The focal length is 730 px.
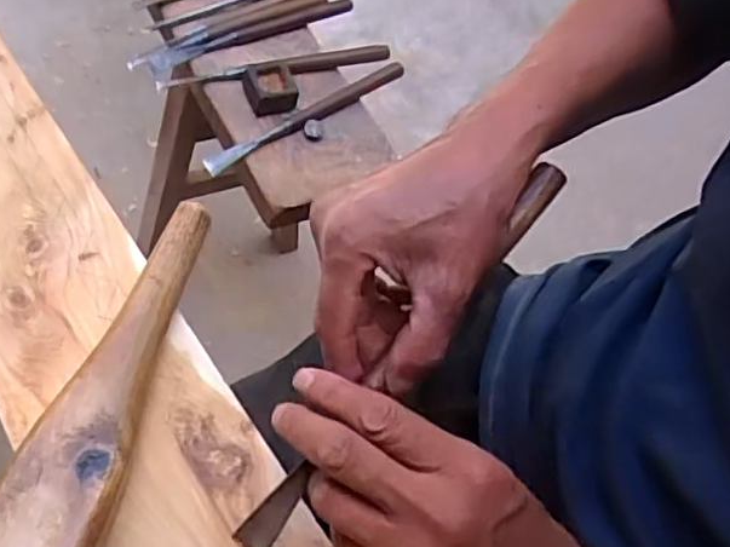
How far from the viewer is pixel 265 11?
32.07 inches

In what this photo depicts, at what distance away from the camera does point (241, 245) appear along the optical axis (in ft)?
3.984

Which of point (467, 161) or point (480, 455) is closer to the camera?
point (480, 455)

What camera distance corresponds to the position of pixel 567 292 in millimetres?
520

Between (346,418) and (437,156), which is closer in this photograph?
(346,418)

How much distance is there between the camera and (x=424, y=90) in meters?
1.605

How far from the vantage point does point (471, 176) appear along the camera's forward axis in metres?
0.370

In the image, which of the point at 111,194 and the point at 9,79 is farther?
the point at 111,194

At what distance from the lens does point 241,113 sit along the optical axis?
0.733 meters

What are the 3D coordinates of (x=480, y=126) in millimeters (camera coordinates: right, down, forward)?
(57, -77, 394)

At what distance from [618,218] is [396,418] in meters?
1.330

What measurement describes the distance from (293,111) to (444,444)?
0.482 meters

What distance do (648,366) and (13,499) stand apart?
0.314m

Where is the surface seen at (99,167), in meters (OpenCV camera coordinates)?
(-0.477, -0.190, 1.243)

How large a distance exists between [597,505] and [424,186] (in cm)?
16.4

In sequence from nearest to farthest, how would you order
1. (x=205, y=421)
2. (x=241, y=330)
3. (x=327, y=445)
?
(x=327, y=445), (x=205, y=421), (x=241, y=330)

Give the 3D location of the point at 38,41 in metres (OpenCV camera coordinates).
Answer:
(-0.629, -0.450, 1.297)

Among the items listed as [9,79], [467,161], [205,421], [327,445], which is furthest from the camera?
[9,79]

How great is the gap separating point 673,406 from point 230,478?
0.231m

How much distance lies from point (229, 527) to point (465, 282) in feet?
0.636

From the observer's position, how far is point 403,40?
1.660 metres

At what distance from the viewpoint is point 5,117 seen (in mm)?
530

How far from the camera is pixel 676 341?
374mm
